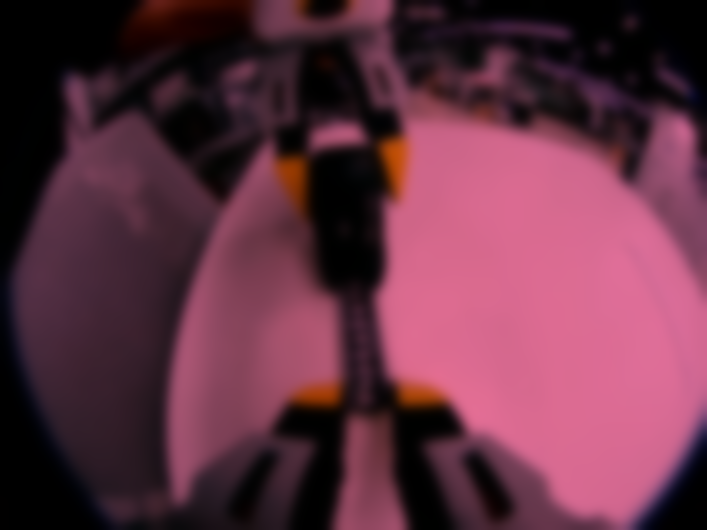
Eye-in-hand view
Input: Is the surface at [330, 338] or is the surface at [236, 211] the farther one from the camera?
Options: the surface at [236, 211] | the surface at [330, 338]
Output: the surface at [236, 211]
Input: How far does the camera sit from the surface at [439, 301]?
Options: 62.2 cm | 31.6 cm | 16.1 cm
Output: 16.1 cm
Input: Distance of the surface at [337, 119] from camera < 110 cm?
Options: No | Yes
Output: Yes
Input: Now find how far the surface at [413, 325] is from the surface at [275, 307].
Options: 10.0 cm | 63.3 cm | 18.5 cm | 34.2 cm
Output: 10.0 cm
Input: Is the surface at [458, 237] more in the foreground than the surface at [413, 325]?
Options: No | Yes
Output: No
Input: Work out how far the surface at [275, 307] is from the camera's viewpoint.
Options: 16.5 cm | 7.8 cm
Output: 16.5 cm
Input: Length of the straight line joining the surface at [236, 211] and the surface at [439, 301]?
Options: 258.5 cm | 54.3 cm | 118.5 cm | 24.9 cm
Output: 24.9 cm
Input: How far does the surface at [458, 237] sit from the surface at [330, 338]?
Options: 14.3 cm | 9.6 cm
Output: 14.3 cm
